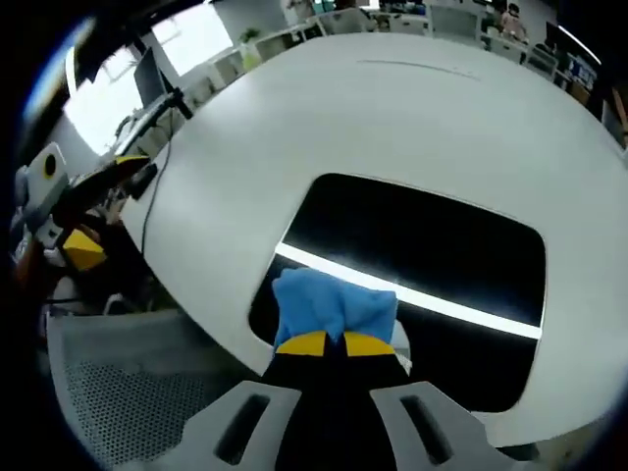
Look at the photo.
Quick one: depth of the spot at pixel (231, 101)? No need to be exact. 409 mm
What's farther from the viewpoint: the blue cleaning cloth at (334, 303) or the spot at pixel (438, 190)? The spot at pixel (438, 190)
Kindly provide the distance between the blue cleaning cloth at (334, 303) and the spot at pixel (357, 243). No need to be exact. 55 mm
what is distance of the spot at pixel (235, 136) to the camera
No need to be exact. 291 mm
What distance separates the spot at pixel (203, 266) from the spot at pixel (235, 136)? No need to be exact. 226 mm
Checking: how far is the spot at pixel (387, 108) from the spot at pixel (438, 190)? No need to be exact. 154 mm
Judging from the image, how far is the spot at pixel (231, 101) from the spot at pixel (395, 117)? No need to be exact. 434 mm
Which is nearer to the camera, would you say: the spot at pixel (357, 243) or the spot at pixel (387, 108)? The spot at pixel (357, 243)
